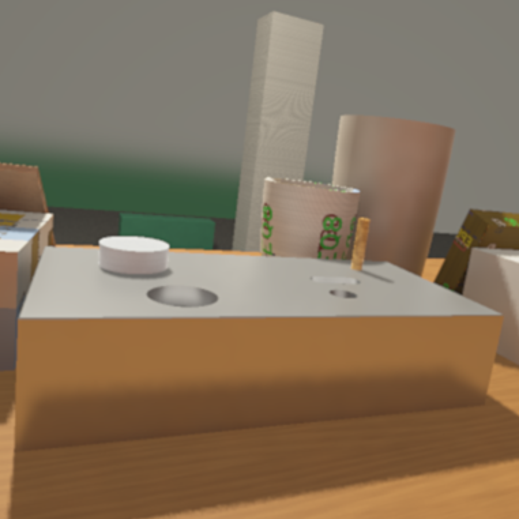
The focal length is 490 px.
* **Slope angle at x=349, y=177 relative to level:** 88°
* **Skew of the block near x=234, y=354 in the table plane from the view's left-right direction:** 18°
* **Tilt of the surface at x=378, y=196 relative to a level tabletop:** 88°
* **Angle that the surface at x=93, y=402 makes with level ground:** 90°
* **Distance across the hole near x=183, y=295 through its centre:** 3.0 cm
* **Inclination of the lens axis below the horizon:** 12°
